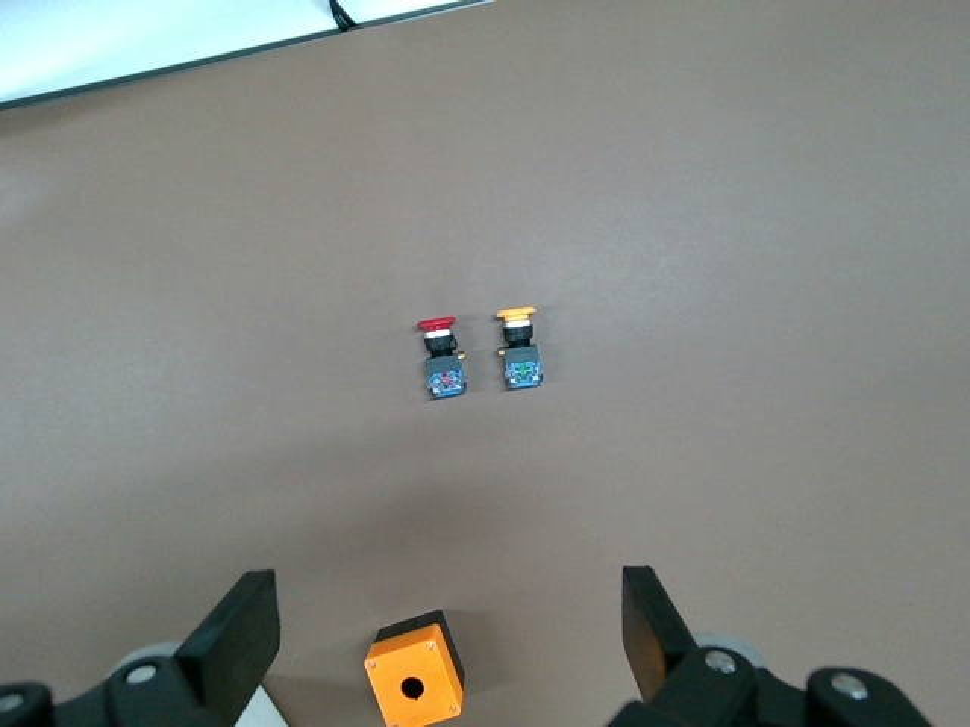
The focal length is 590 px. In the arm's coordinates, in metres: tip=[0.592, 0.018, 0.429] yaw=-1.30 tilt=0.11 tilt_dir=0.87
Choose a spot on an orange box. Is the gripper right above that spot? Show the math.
Orange box: pixel (413, 665)
Going straight down, the gripper lands at: (501, 414)
Gap right in the image ≈ -0.083 m
Gap up in the image ≈ -0.230 m
Image right, in the arm's axes = (cos(yaw), sin(yaw)) = (cos(-1.30), sin(-1.30)) = (0.267, -0.964)
Image up, in the arm's axes = (-sin(yaw), cos(yaw)) = (0.964, 0.267)
Move = gap right × image right + gap up × image up = -0.083 × (0.267, -0.964) + (-0.230) × (0.964, 0.267) = (-0.244, 0.019) m
Target = tip + move = (0.592, 0.018) + (-0.244, 0.019) = (0.348, 0.037) m
Length of the move = √((-0.244)² + 0.019²) = 0.245 m
Lined up (within 0.02 m)? 0.245 ≥ 0.02, so no
